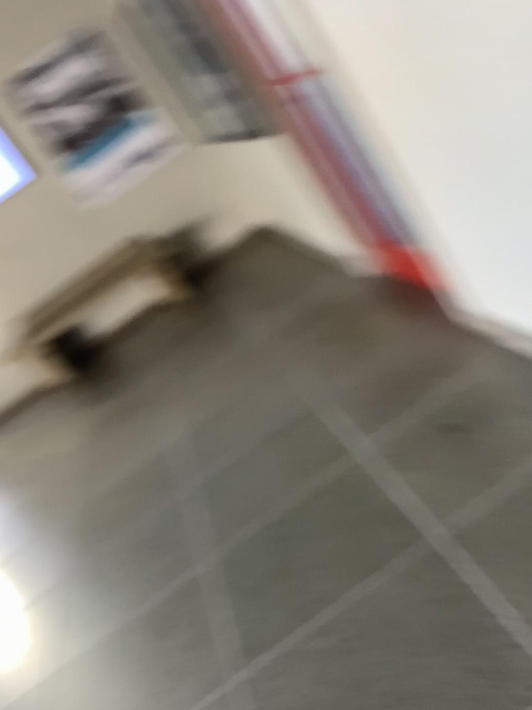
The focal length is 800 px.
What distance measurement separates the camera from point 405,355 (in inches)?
129

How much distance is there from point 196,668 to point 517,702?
1052mm

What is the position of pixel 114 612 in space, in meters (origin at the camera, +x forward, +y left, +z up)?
(2.94, 0.56, -0.96)

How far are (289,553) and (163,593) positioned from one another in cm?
57

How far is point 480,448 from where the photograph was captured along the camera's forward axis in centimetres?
242

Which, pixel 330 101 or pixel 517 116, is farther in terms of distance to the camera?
pixel 330 101

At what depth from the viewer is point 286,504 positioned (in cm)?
284

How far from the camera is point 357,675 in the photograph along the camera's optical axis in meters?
1.93

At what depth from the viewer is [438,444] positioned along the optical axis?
8.43 feet

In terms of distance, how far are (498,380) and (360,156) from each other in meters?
0.96

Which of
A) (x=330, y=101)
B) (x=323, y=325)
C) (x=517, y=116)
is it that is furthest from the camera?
(x=323, y=325)

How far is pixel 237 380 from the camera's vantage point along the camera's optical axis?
4228 mm

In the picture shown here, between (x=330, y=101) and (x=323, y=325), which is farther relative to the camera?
(x=323, y=325)

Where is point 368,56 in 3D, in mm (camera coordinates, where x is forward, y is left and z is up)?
(2305, -287, 836)

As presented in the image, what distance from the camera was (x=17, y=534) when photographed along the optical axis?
172 inches

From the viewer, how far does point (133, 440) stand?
4476 mm

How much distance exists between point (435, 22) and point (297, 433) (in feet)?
5.88

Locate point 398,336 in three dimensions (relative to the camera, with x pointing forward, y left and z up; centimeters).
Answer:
(350, -57, 8)

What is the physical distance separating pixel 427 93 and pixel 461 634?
1.35 meters

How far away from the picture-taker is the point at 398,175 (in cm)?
275

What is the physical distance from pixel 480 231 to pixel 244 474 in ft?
4.54

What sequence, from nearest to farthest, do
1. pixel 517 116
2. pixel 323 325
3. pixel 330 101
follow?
pixel 517 116
pixel 330 101
pixel 323 325
